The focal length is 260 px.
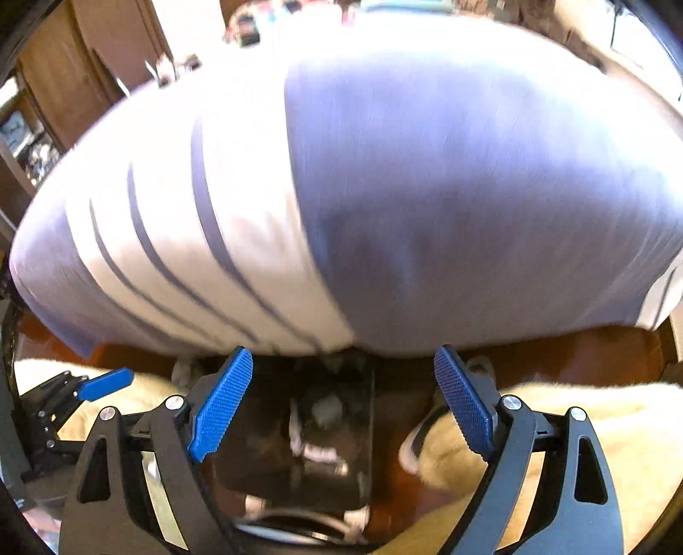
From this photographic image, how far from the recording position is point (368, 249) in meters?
0.119

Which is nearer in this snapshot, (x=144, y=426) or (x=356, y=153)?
(x=144, y=426)

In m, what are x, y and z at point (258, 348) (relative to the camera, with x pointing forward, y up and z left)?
(0.282, -0.075, 0.093)

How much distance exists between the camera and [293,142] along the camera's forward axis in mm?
98

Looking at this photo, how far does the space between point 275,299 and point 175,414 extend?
0.103 metres

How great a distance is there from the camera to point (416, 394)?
1.493 feet

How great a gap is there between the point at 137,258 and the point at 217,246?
68mm

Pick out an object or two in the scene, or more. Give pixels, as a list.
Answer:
- reddish-brown floor (576, 354)

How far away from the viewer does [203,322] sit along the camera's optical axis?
21.0cm

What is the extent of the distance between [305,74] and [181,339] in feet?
0.946

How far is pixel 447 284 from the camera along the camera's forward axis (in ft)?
0.446

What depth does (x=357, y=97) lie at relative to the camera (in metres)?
0.091

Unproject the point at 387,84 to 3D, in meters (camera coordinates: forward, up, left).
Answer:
(0.089, 0.085, -0.020)

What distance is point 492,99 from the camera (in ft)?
0.274

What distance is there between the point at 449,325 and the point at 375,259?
11.2 centimetres

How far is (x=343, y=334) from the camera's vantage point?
0.231 m

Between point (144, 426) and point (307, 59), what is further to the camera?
point (307, 59)

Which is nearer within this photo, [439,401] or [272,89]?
[272,89]
